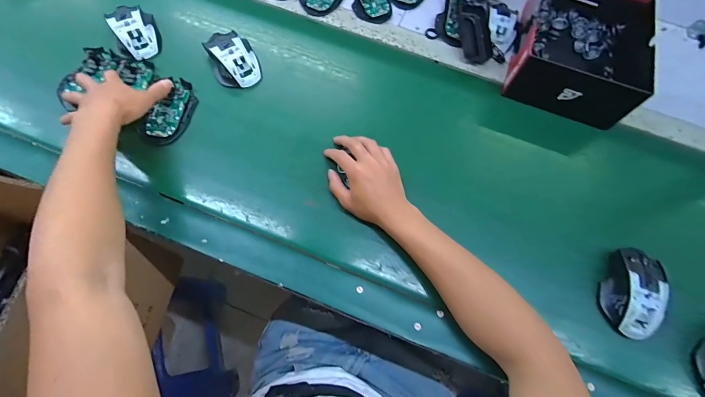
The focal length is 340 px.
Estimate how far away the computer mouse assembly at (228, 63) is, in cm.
55.3
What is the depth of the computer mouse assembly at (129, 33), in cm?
56.2
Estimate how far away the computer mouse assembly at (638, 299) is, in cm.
44.3
